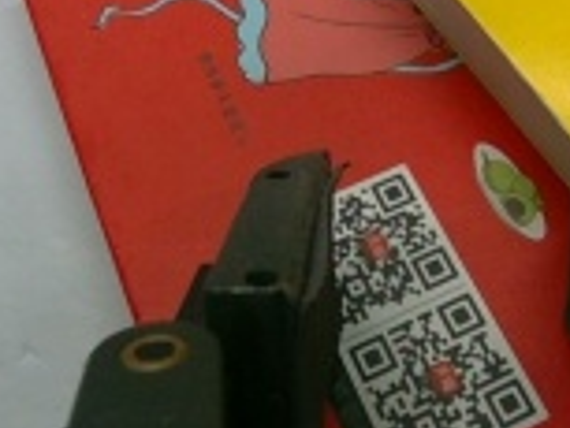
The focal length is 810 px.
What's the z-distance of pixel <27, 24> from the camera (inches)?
Roughly 6.2in.
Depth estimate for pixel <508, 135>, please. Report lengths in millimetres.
I'd estimate 119mm.
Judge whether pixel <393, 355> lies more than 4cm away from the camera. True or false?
true
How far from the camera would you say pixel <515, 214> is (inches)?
4.5in.
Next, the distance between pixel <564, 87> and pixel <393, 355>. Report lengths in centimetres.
Best guess: 4.1cm.
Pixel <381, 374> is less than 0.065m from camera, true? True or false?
false
